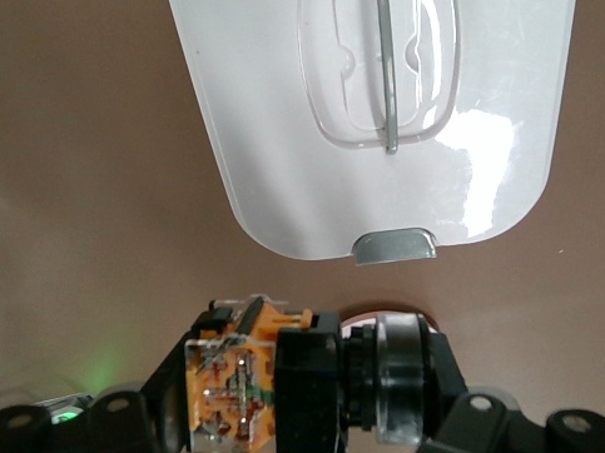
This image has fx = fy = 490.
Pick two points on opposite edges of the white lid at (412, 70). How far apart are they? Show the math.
Real span ≈ 23.5 cm
Edges: (191, 70), (564, 70)
Span in pixels = 564 - 191 = 373 px
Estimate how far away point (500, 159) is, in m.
0.342
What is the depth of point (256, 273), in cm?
59.2
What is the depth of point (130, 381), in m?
0.694
